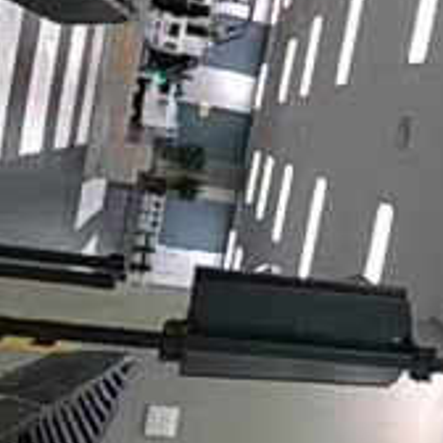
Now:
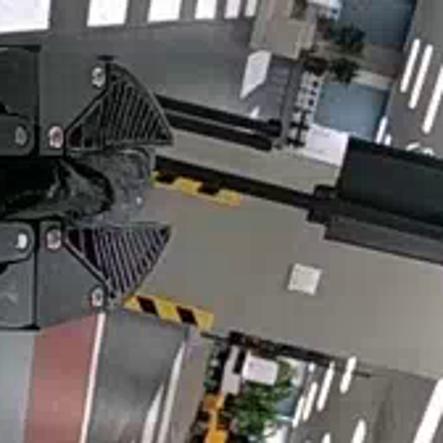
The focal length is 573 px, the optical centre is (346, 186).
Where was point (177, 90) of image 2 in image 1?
[0, 232]
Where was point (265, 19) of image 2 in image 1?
[98, 146]
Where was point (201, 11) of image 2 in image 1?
[26, 146]
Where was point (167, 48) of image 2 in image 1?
out of view
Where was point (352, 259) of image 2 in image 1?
[209, 391]
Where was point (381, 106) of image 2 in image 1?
[228, 220]
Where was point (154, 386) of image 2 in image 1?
out of view
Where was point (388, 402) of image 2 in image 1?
out of view
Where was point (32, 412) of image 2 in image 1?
out of view
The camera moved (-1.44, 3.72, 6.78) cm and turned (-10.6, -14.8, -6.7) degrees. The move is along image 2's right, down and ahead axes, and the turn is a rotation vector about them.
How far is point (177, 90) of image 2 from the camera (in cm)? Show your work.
Same point in image 1: (0, 232)
Lens distortion: small
With the camera's turn undone = (0, 232) rotated by (10.6, 14.8, 6.7) degrees = (180, 98)
Parallax in y = 98 - 90 = 8 px, too small to triangulate
Depth by eye ≈ 398.0 cm
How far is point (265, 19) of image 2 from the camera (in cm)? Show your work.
Same point in image 1: (98, 146)
Lens distortion: small
With the camera's turn undone = (98, 146) rotated by (10.6, 14.8, 6.7) degrees = (266, 24)
Parallax in y = 24 - 19 = 5 px, too small to triangulate
Depth by eye ≈ 673.0 cm
